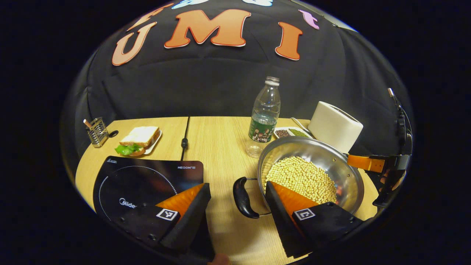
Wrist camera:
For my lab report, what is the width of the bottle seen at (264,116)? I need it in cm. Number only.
5.9
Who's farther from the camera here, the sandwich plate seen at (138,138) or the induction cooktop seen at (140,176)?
sandwich plate
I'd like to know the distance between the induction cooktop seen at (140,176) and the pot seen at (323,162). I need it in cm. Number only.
45.2
